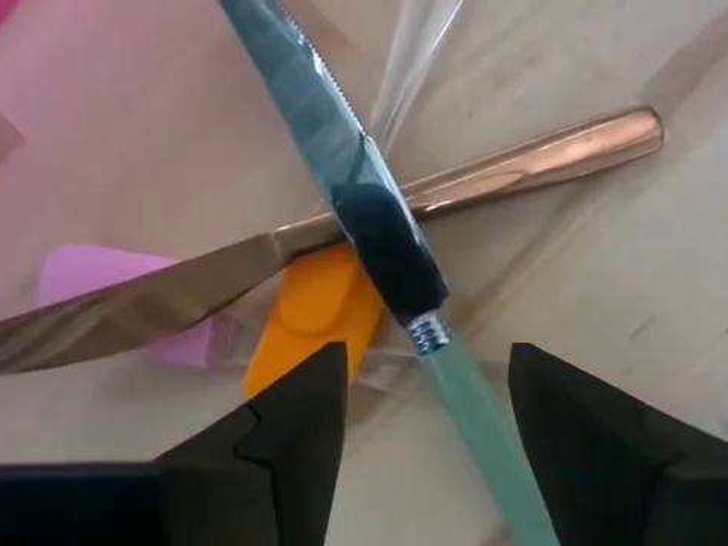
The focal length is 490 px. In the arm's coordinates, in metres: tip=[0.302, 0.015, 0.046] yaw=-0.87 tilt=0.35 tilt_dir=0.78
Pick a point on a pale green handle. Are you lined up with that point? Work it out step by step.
Pale green handle: pixel (480, 433)
Spot straight below the gripper: (424, 345)
Gap right in the picture ≈ 0.017 m
Gap up in the picture ≈ -0.028 m
Picture right, in the arm's axes = (cos(yaw), sin(yaw)) = (cos(-0.87), sin(-0.87)) = (0.645, -0.764)
Picture up, in the arm's axes = (-sin(yaw), cos(yaw)) = (0.764, 0.645)
Move = gap right * picture right + gap up * picture up = 0.017 * (0.645, -0.764) + (-0.028) * (0.764, 0.645) = (-0.010, -0.031) m
Goal = tip + move = (0.302, 0.015) + (-0.010, -0.031) = (0.292, -0.016) m
Length of the move = sqrt((-0.010)^2 + (-0.031)^2) = 0.033 m
Lined up (within 0.02 m)? 0.033 >= 0.02, so no
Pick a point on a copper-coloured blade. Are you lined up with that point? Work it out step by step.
Copper-coloured blade: pixel (275, 241)
Spot straight below the gripper: (424, 345)
Gap right in the picture ≈ -0.042 m
Gap up in the picture ≈ 0.030 m
Picture right, in the arm's axes = (cos(yaw), sin(yaw)) = (cos(-0.87), sin(-0.87)) = (0.645, -0.764)
Picture up, in the arm's axes = (-sin(yaw), cos(yaw)) = (0.764, 0.645)
Move = gap right * picture right + gap up * picture up = -0.042 * (0.645, -0.764) + 0.030 * (0.764, 0.645) = (-0.004, 0.051) m
Goal = tip + move = (0.302, 0.015) + (-0.004, 0.051) = (0.298, 0.066) m
Length of the move = sqrt((-0.004)^2 + 0.051^2) = 0.051 m
Lined up (within 0.02 m)? 0.051 >= 0.02, so no
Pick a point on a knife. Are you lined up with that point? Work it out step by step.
Knife: pixel (349, 181)
Spot straight below the gripper: (424, 345)
Gap right in the picture ≈ -0.019 m
Gap up in the picture ≈ 0.045 m
Picture right, in the arm's axes = (cos(yaw), sin(yaw)) = (cos(-0.87), sin(-0.87)) = (0.645, -0.764)
Picture up, in the arm's axes = (-sin(yaw), cos(yaw)) = (0.764, 0.645)
Move = gap right * picture right + gap up * picture up = -0.019 * (0.645, -0.764) + 0.045 * (0.764, 0.645) = (0.022, 0.044) m
Goal = tip + move = (0.302, 0.015) + (0.022, 0.044) = (0.324, 0.059) m
Length of the move = sqrt(0.022^2 + 0.044^2) = 0.049 m
Lined up (within 0.02 m)? 0.049 >= 0.02, so no
